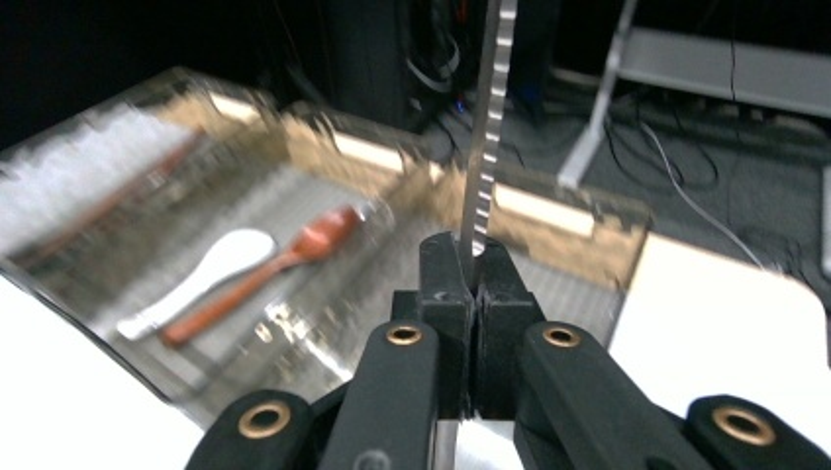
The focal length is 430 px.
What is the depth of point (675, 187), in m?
1.422
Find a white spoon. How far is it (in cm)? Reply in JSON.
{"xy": [240, 249], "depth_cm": 36.8}
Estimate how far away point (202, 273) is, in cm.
35.7
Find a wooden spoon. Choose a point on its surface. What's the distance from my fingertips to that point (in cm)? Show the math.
Where the fingertips would meet: at (449, 260), depth ≈ 11.2 cm
Wooden spoon: at (322, 237), depth ≈ 36.7 cm
Ahead = object depth - fingertip depth = 36.7 - 11.2 = 25.5 cm
Right of the fingertips ≈ -8.9 cm
Down from the fingertips ≈ -0.4 cm
Straight-line distance = √(ahead² + right² + down²) = √(25.5² + (-8.9)² + (-0.4)²) = 27.0 cm
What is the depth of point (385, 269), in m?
0.313
